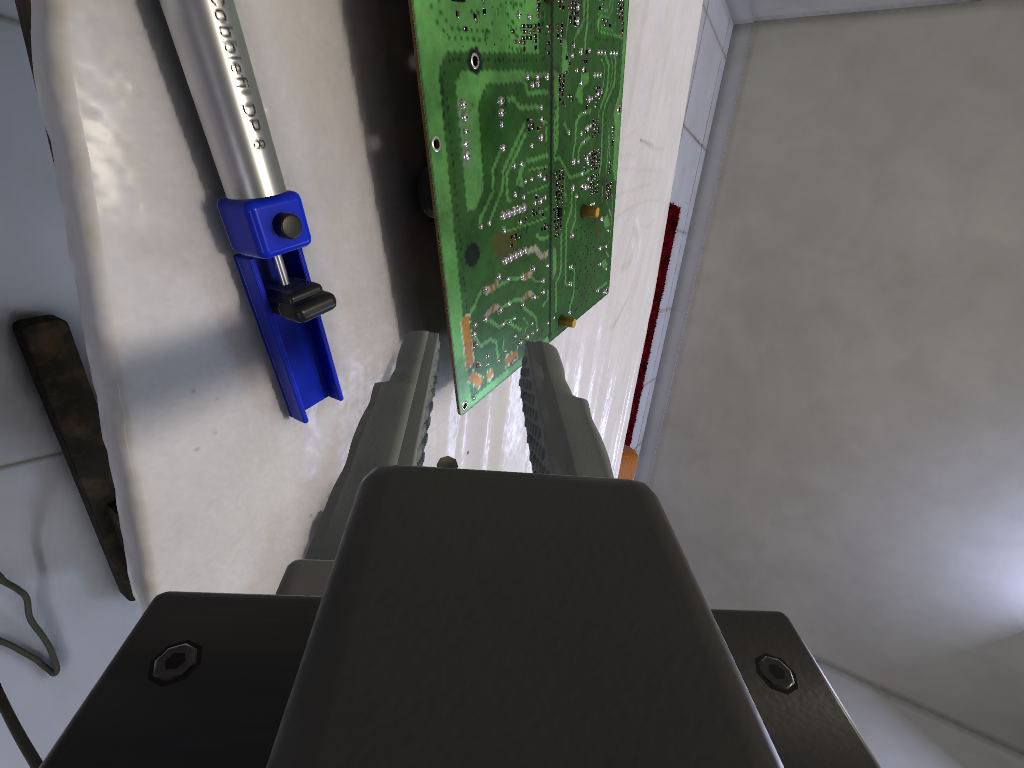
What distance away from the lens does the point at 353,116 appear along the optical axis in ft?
0.643

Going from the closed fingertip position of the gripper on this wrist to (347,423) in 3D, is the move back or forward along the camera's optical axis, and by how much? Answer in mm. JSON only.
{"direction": "forward", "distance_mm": 68}

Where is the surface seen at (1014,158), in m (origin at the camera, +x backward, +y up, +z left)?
(-1.894, 0.878, -1.957)

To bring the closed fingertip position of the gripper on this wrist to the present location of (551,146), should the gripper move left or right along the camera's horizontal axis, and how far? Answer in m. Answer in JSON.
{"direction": "right", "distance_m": 0.033}

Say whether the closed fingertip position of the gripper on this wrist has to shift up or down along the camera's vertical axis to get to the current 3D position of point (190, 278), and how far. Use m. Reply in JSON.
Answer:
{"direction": "up", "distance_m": 0.026}

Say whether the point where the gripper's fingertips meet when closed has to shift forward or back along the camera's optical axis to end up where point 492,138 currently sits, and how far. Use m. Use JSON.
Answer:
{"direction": "forward", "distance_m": 0.059}

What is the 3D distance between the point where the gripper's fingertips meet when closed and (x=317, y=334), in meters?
0.076

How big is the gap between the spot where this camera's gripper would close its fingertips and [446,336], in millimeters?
121

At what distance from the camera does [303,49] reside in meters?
0.172

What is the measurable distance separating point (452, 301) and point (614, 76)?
0.673ft

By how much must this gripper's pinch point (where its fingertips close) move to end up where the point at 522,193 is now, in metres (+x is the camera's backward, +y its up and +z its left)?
(-0.093, 0.093, -0.016)

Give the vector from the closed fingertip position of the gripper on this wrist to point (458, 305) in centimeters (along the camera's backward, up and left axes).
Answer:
(-7.0, 3.0, 1.5)

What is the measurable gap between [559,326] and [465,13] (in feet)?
0.626

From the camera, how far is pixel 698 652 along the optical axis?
0.035 m

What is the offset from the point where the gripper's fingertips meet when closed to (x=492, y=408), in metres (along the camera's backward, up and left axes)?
(-0.184, -0.027, 0.003)

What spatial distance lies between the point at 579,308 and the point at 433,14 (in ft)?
0.713

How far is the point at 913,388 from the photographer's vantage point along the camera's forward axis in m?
2.190

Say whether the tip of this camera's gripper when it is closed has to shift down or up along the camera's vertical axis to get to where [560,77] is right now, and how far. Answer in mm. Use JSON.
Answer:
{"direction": "up", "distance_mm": 156}

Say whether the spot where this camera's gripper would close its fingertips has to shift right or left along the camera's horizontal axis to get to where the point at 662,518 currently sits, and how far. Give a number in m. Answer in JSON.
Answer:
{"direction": "right", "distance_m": 0.026}

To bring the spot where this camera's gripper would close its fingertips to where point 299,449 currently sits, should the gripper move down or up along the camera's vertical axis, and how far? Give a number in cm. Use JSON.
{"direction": "down", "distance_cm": 3.8}
